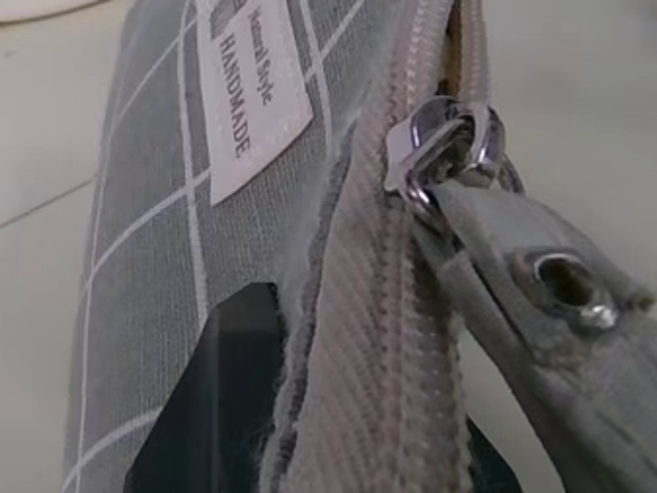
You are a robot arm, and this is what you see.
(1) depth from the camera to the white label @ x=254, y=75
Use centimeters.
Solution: 12.6
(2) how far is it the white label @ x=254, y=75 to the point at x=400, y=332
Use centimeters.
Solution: 7.2
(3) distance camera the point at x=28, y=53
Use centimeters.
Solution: 33.8
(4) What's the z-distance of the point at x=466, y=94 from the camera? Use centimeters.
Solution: 8.6
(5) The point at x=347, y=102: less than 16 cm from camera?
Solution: yes
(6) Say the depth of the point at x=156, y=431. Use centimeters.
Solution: 6.8
